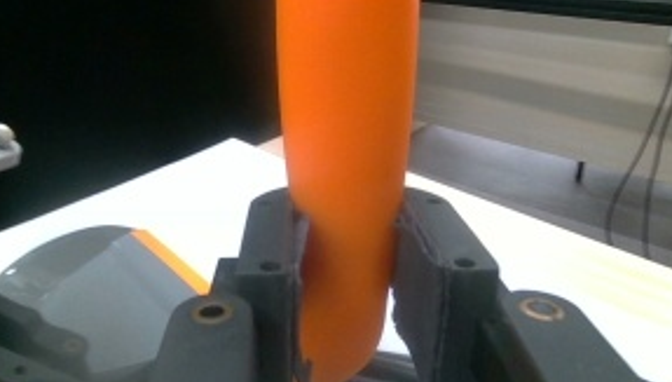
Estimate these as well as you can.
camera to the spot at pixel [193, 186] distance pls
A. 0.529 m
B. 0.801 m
A.
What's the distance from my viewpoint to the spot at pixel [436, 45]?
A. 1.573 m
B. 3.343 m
A.
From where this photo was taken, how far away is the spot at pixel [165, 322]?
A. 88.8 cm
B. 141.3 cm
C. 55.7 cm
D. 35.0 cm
D.
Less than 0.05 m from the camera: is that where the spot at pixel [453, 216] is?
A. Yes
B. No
B.
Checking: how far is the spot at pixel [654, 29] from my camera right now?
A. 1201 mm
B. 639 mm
A.
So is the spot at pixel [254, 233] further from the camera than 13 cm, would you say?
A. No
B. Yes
A.
